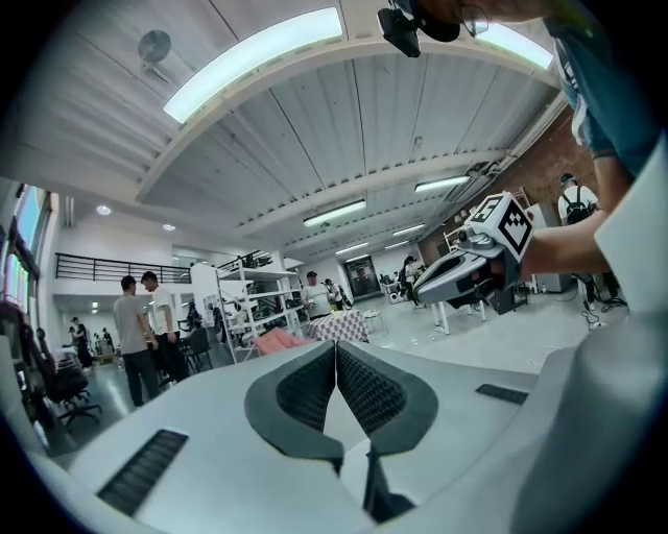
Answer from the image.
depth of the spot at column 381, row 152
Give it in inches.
110.2 inches.
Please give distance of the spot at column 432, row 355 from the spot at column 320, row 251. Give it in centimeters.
598.7 centimeters.
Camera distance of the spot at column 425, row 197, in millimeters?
5298 millimeters.
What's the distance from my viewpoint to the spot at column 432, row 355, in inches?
98.5 inches.
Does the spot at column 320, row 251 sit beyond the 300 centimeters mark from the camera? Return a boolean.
True
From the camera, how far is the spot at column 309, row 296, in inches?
160.6 inches.
